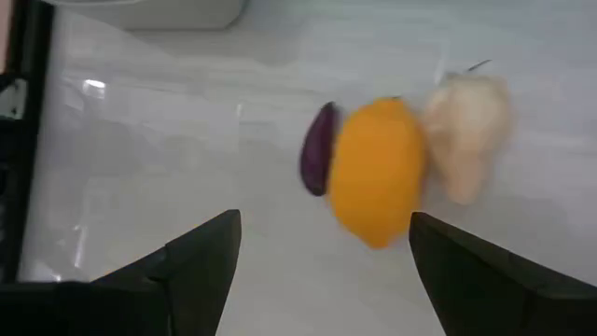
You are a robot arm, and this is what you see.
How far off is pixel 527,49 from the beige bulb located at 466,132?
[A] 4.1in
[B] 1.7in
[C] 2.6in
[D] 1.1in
C
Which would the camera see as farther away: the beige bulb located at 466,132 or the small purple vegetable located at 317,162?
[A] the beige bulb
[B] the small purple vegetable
B
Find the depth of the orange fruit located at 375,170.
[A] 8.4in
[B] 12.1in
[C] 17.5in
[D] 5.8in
D
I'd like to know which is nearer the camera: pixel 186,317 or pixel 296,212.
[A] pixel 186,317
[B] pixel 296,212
A
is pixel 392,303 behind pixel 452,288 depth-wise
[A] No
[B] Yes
B
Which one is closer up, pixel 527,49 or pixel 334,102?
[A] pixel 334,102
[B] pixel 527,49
B
